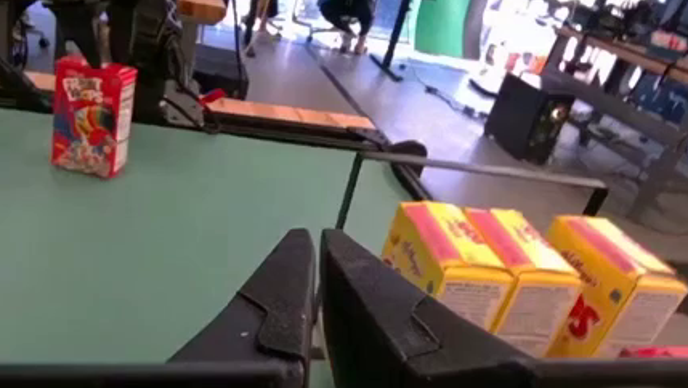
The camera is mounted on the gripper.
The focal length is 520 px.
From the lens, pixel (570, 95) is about 350 cm away.
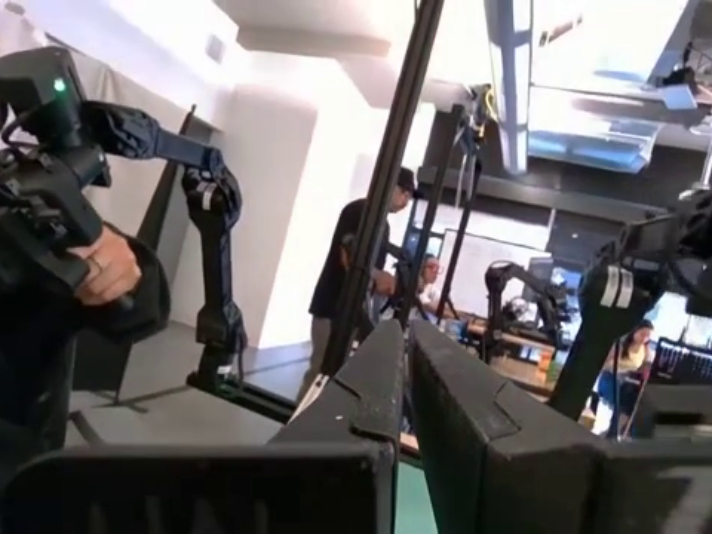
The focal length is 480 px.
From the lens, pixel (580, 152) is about 423 cm away.
